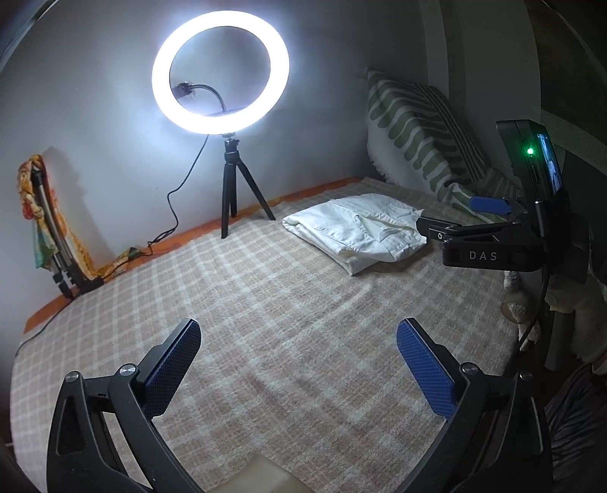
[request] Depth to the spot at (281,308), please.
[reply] 31.2 cm
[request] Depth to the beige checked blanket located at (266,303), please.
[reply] 32.1 cm
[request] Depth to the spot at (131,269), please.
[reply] 41.8 cm
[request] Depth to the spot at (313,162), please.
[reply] 67.2 cm
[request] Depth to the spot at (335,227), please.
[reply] 41.8 cm
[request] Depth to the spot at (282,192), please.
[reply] 65.8 cm
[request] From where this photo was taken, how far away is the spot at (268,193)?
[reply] 63.6 cm
